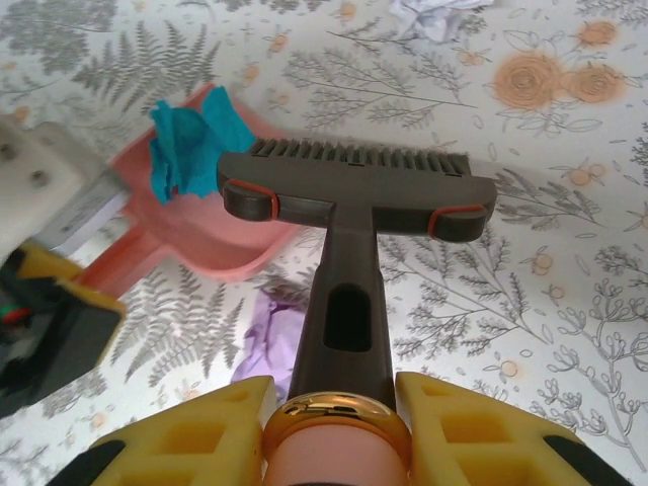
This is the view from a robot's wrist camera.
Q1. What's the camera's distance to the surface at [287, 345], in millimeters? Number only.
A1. 242

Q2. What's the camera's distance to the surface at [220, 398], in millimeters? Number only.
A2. 79

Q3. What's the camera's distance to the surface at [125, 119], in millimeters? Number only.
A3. 355

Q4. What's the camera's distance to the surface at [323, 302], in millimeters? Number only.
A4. 109

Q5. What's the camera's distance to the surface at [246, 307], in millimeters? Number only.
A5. 285

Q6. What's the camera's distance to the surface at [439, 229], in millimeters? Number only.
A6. 180

